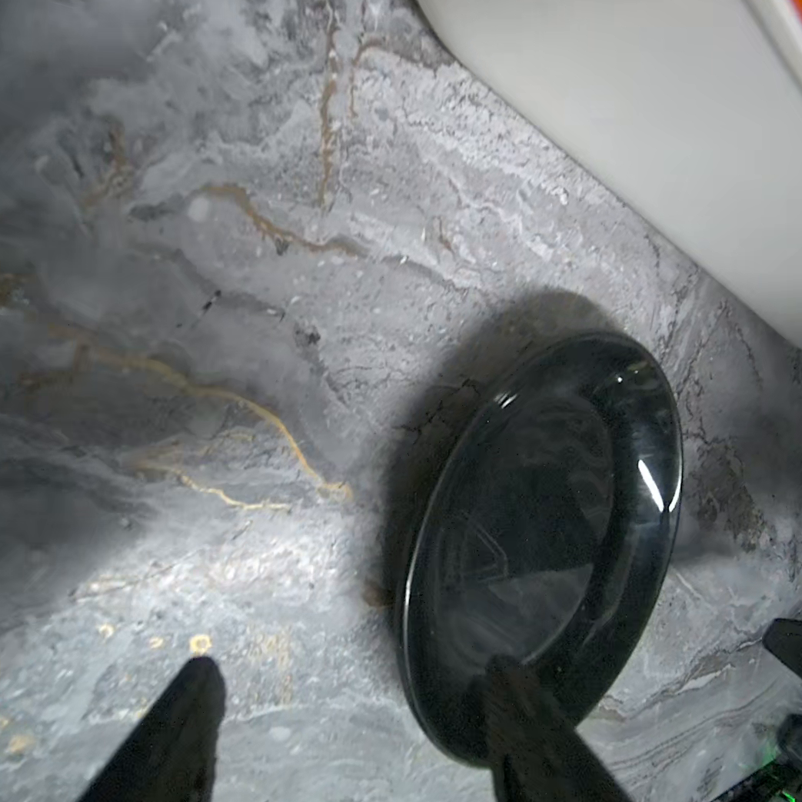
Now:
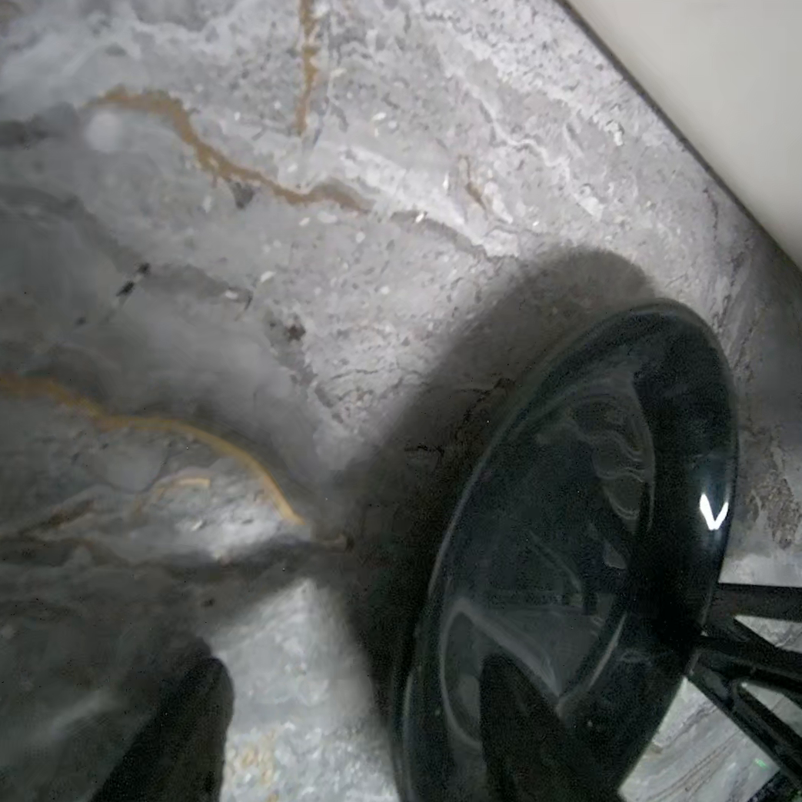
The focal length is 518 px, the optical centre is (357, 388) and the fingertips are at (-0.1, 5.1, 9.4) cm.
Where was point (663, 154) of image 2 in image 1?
[604, 210]
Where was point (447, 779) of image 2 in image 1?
[442, 687]
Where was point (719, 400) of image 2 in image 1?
[663, 409]
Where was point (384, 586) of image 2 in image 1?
[374, 529]
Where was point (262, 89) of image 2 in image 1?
[296, 178]
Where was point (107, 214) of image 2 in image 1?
[197, 259]
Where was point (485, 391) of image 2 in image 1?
[455, 388]
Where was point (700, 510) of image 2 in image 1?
[652, 499]
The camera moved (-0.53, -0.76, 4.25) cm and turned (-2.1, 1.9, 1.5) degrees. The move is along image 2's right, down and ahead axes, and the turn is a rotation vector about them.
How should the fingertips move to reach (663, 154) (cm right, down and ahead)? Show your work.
Same point in image 1: (604, 210)
Lens distortion: small
Without the rotation = (604, 210) rotated by (2.1, -1.9, -1.5) degrees = (581, 185)
Parallax in x = 581 - 663 = -82 px
Pixels from centre = 581 - 357 = 224 px
Depth = (focal length * move right - pixels from centre * move ahead) / parallax = (518 * (-0.53) - 224 * 4.25) / (-82) = (-274.54 - 952) / (-82) = -1226.54 / (-82) = 15.0 cm
Right of the camera ~ 8.9 cm
Down from the camera ~ -6.3 cm
Offset = (right, down, depth) - fingertips = (8.9, -6.3, 15.0) - (-0.1, 5.1, 9.4) = (9.0, -11.4, 5.6) cm
Is that point where the fingertips would close? no
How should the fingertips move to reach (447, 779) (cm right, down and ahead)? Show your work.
Same point in image 1: (442, 687)
Lens distortion: small
Without the rotation = (442, 687) rotated by (2.1, -1.9, -1.5) degrees = (430, 659)
Parallax in y = 659 - 779 = -120 px
Pixels from centre = 659 - 388 = 271 px
Depth = (focal length * move down - pixels from centre * move ahead) / parallax = (518 * (-0.76) - 271 * 4.25) / (-120) = (-393.68 - 1151.75) / (-120) = -1545.43 / (-120) = 12.9 cm
Right of the camera ~ 2.3 cm
Down from the camera ~ 9.2 cm
Offset = (right, down, depth) - fingertips = (2.3, 9.2, 12.9) - (-0.1, 5.1, 9.4) = (2.4, 4.1, 3.5) cm
Is that point where the fingertips would close? no
